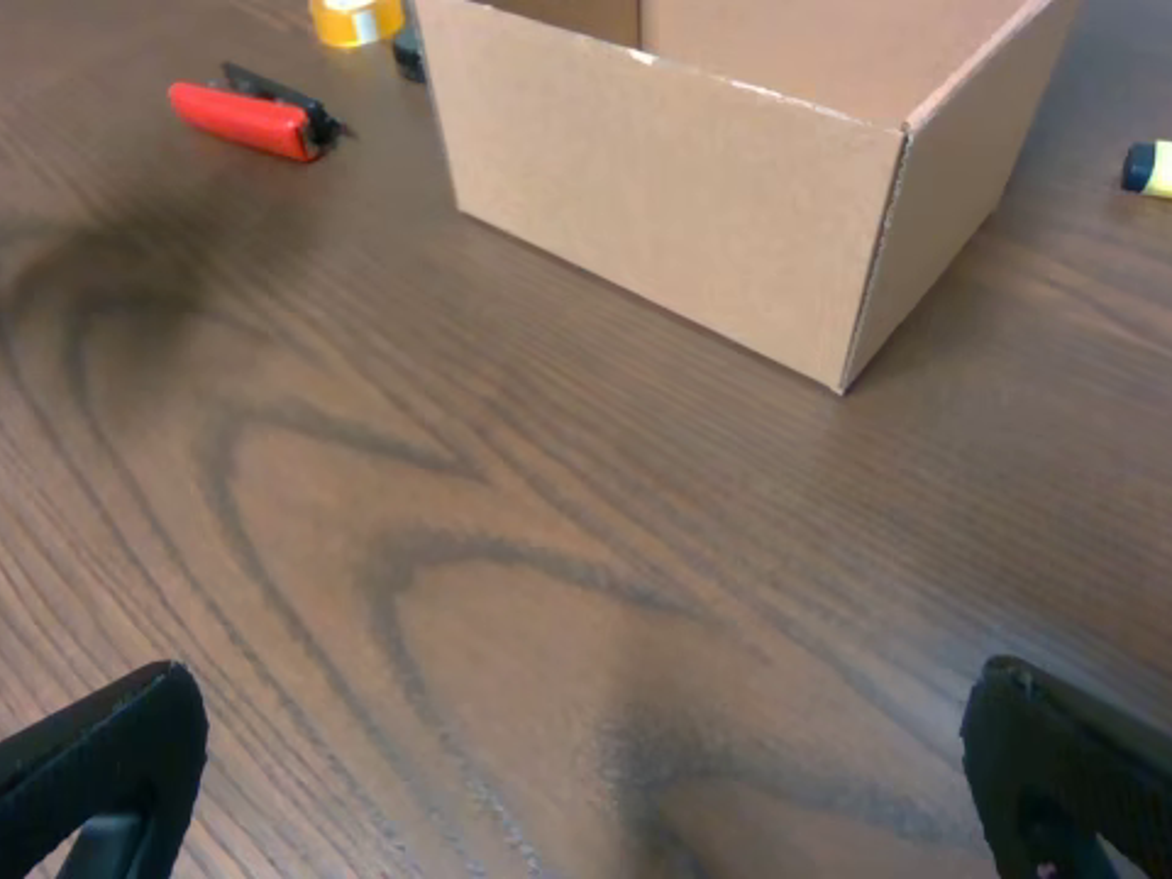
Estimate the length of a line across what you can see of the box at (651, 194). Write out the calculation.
Actual size ≈ 22.0 cm
Endpoints: (457, 194), (999, 194)
Apparent size = 999 − 457 = 542 px
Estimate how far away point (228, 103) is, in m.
0.41
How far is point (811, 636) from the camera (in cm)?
22.2
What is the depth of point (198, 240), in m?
0.37
